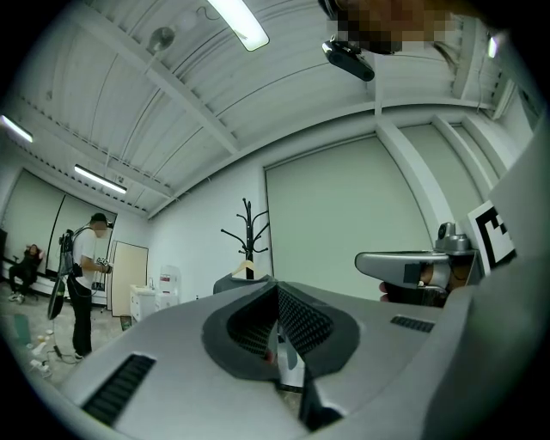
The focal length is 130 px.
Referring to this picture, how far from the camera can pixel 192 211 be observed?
6.734 feet

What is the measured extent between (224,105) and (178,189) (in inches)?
75.57

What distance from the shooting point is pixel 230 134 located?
59.86 inches

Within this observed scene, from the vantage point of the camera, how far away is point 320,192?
1366 mm

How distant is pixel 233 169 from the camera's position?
1.870m

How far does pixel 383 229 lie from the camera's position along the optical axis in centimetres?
99.4

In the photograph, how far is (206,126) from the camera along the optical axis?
1.210 m

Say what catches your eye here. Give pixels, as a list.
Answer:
- wooden hanger (247, 264)

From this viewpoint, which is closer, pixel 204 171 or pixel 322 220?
pixel 322 220

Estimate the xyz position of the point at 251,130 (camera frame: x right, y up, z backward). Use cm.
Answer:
(-33.2, 121.8, -154.2)

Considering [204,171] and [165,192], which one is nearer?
[204,171]

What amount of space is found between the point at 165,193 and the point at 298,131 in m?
2.843

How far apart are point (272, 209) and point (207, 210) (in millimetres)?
1048

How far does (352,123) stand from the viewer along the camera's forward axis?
1227mm

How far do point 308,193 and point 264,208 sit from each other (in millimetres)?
542

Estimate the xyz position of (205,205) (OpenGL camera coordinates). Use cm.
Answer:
(-111.0, 22.1, -190.5)

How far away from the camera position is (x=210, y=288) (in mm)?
1392

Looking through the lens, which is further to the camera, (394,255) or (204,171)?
(204,171)
